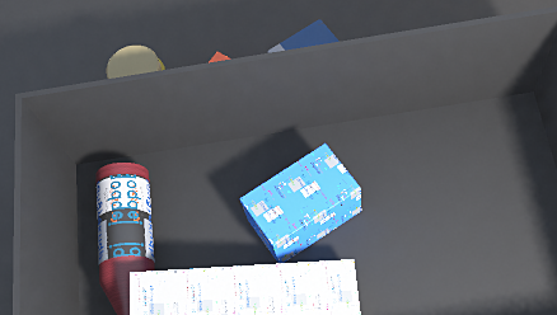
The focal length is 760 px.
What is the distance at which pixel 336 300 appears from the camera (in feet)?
2.69

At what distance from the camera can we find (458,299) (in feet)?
2.79

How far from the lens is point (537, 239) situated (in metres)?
0.87

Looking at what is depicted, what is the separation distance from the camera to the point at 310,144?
0.96 m

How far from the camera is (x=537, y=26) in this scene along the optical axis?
0.83 m

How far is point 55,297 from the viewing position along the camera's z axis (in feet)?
2.71

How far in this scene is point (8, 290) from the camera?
0.92 m

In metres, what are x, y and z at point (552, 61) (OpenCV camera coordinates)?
(0.313, -0.109, 0.870)

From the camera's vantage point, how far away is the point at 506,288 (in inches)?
33.49

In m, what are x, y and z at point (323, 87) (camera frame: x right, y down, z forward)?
(0.052, -0.081, 0.885)

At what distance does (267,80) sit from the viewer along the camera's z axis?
2.819 ft
